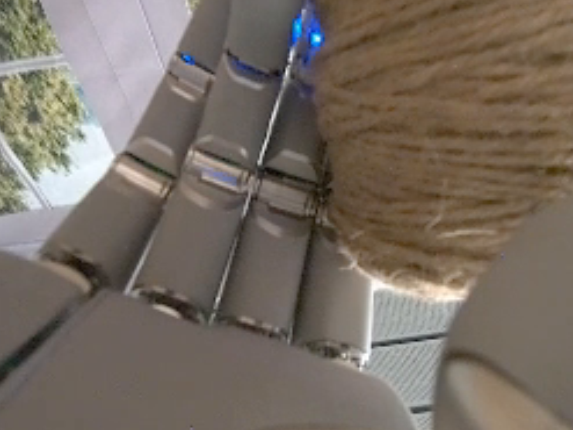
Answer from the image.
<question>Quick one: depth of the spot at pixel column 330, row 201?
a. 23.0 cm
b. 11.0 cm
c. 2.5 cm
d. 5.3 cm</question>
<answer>b. 11.0 cm</answer>
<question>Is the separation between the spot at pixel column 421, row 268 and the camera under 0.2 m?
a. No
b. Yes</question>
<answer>b. Yes</answer>
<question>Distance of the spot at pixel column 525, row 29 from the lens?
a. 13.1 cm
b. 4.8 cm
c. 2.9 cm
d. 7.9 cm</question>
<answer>d. 7.9 cm</answer>
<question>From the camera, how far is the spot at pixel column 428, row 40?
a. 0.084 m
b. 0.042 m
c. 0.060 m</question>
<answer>a. 0.084 m</answer>
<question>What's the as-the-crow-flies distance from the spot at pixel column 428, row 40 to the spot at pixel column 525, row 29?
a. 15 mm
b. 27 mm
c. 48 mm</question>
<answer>a. 15 mm</answer>
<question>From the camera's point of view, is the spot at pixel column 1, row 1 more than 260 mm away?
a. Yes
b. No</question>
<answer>a. Yes</answer>
